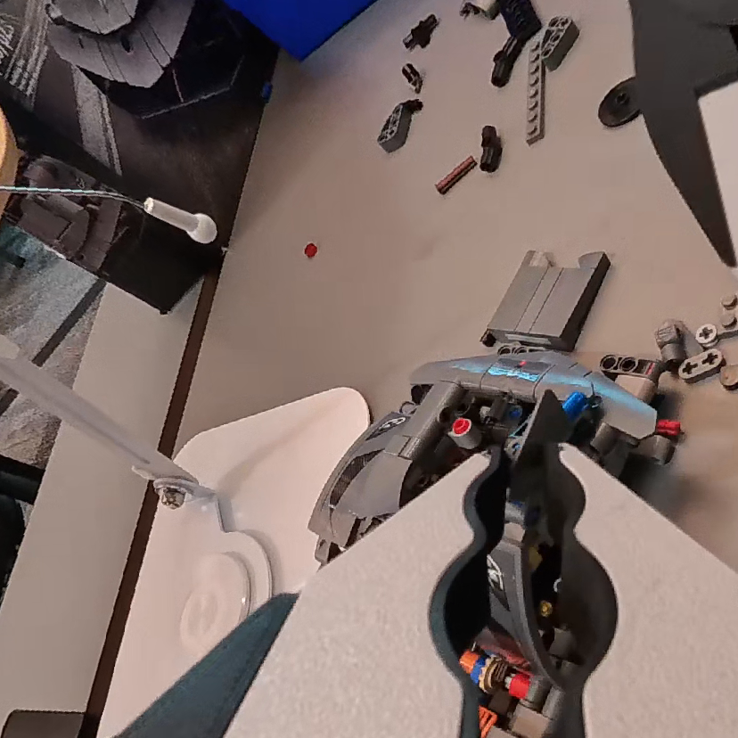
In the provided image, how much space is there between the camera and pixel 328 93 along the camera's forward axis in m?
0.55

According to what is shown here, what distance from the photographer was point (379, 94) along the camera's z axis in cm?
49.4

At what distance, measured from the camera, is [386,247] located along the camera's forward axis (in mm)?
412

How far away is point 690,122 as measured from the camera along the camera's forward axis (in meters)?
0.17

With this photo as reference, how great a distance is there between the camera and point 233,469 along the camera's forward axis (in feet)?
1.34

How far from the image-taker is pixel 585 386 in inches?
8.46

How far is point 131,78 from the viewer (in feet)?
1.76

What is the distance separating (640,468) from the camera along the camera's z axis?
0.761 feet
